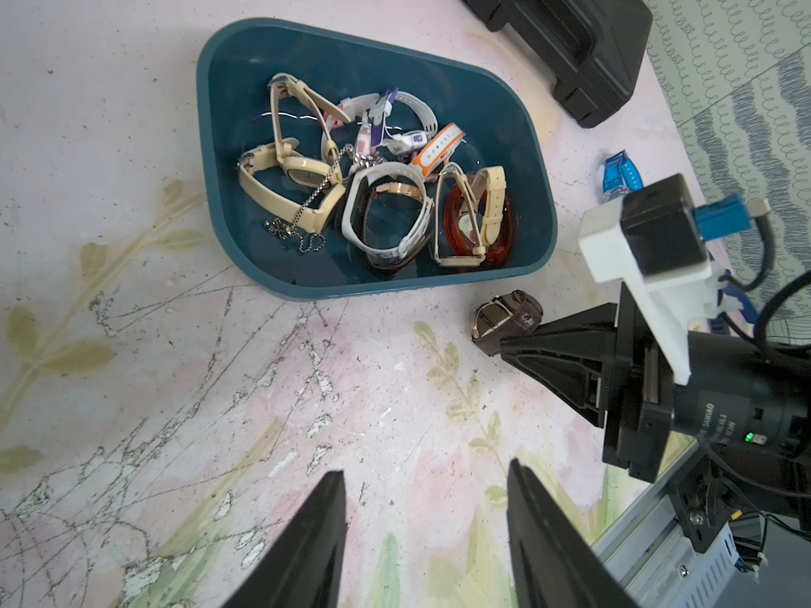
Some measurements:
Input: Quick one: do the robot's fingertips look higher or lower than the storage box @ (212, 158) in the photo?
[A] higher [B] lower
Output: B
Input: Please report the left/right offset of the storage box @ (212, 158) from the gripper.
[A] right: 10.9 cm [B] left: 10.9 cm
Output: B
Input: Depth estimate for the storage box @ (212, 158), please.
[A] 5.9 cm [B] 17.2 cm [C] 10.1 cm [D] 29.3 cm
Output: B
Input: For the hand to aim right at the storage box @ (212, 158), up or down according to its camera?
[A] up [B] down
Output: A
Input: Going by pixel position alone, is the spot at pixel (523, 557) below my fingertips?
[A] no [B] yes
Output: B
